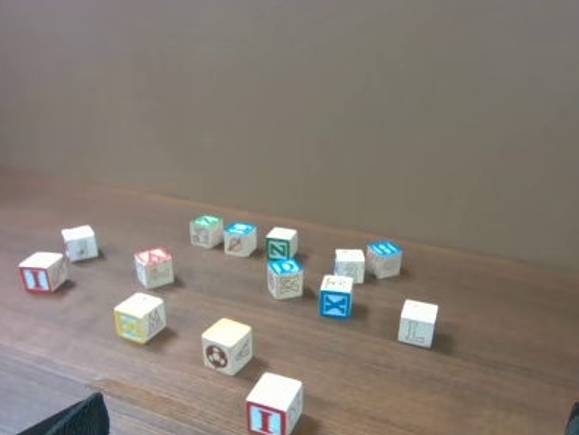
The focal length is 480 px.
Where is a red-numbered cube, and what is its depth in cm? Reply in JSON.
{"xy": [44, 273], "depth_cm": 47.1}
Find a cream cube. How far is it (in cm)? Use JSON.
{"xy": [226, 337], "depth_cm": 37.6}
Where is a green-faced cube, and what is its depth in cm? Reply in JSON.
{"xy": [206, 231], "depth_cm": 58.8}
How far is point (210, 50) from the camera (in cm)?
63.5
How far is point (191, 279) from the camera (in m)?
0.520
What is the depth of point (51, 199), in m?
0.721
